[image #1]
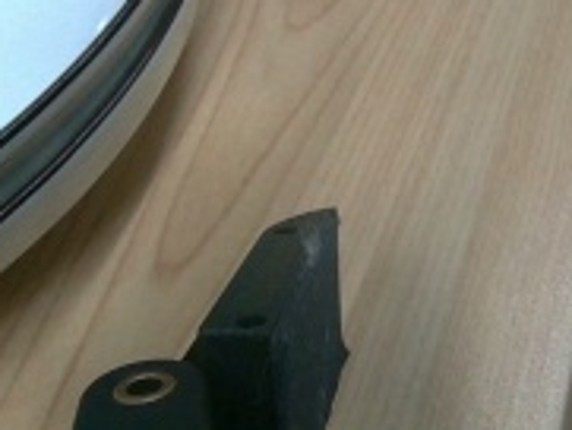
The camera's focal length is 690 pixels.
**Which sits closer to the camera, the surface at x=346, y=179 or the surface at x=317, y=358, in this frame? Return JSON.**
{"answer": "surface at x=317, y=358"}

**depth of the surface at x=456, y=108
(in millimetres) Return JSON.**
{"answer_mm": 129}

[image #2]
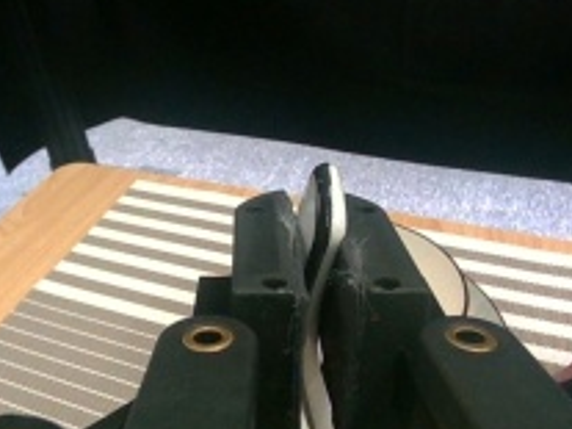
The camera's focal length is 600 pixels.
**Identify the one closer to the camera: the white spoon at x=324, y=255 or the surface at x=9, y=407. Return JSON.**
{"answer": "white spoon at x=324, y=255"}

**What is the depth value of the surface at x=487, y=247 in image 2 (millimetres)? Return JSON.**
{"answer_mm": 447}

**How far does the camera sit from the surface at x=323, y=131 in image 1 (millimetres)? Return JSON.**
{"answer_mm": 131}

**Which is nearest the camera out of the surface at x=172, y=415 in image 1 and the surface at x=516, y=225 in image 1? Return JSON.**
{"answer": "surface at x=172, y=415 in image 1"}

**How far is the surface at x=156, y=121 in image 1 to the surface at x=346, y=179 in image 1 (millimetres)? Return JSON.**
{"answer_mm": 38}

